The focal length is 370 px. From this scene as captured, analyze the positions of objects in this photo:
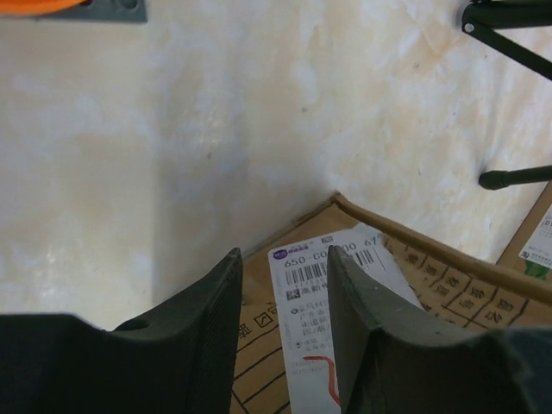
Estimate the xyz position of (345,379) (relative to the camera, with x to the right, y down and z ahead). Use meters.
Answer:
(0.019, 0.048, 0.103)

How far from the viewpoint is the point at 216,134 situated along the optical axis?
0.643 ft

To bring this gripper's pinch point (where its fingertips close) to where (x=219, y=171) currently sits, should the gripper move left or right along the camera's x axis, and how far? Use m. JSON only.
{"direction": "left", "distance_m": 0.035}

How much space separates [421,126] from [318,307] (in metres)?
0.172

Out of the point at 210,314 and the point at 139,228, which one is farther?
the point at 139,228

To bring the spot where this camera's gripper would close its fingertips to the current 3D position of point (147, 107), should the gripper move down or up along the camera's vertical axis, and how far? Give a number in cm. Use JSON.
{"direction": "up", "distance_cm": 6.5}

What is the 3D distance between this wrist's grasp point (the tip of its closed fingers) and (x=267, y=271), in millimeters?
73

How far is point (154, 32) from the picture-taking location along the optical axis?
16.6 centimetres

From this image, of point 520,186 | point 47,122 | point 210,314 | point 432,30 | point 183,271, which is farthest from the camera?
point 520,186

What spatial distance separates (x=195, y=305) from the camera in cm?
8.8

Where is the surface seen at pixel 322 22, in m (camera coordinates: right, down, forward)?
(0.026, -0.104, 0.209)

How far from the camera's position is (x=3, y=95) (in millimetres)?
144

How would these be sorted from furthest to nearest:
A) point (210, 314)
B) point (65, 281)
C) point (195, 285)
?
point (65, 281)
point (195, 285)
point (210, 314)

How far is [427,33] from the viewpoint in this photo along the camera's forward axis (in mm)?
256

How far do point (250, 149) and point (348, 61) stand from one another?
0.084 meters

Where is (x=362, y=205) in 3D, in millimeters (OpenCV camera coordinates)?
(64, -1, 273)

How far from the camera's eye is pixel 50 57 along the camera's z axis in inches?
5.85

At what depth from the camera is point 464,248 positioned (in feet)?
1.238

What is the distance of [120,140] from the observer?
171mm

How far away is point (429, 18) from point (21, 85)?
0.805 feet

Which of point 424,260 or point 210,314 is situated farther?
point 424,260

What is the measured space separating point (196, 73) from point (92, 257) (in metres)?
0.101

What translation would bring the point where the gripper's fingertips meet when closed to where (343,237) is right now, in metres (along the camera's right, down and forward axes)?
(0.035, -0.001, 0.069)

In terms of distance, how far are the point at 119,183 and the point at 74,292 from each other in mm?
58

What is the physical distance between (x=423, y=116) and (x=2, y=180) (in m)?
0.263

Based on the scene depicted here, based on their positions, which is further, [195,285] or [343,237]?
[343,237]

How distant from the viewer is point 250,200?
0.720ft
